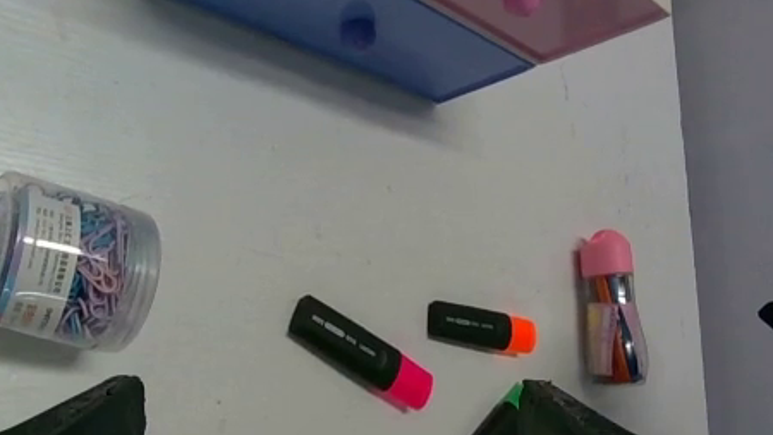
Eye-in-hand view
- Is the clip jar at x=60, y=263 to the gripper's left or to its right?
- left
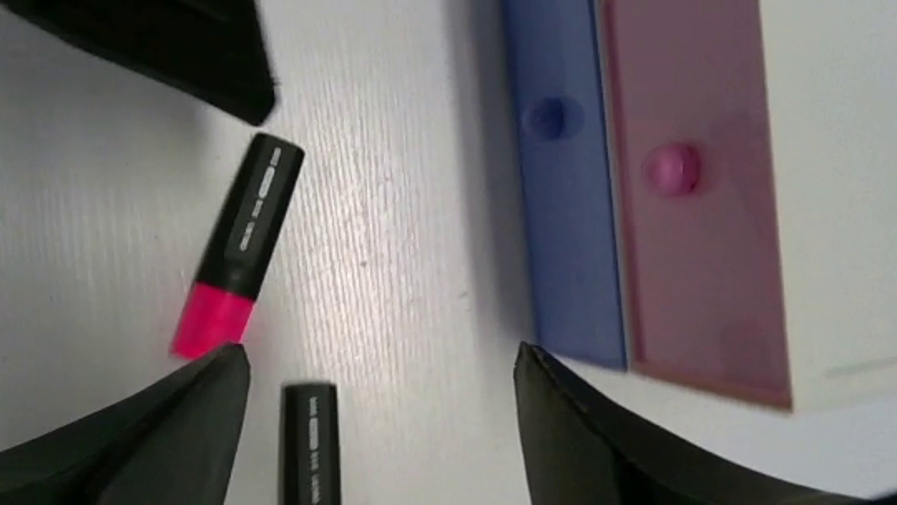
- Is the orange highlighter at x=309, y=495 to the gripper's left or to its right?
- left
